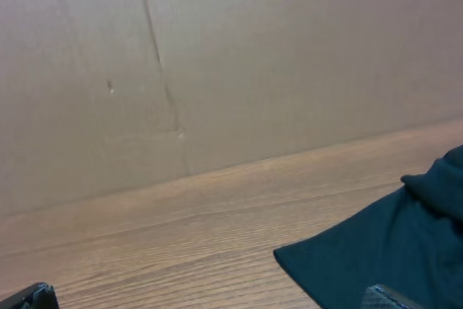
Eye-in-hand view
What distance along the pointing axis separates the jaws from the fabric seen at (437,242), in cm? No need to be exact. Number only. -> 19
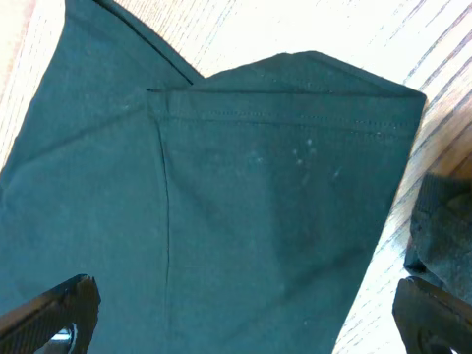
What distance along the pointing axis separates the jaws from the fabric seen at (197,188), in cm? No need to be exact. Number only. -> 13
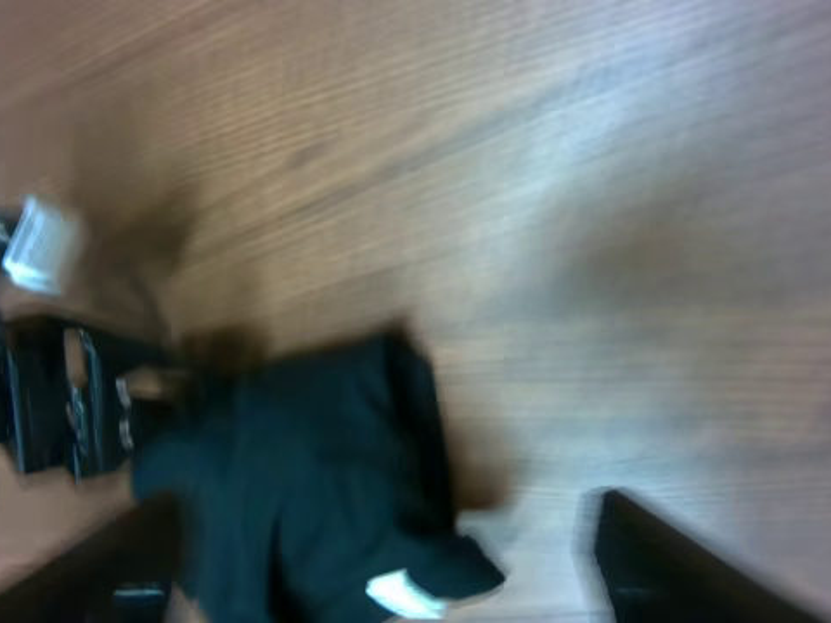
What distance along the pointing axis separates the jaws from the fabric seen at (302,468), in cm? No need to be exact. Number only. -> 17
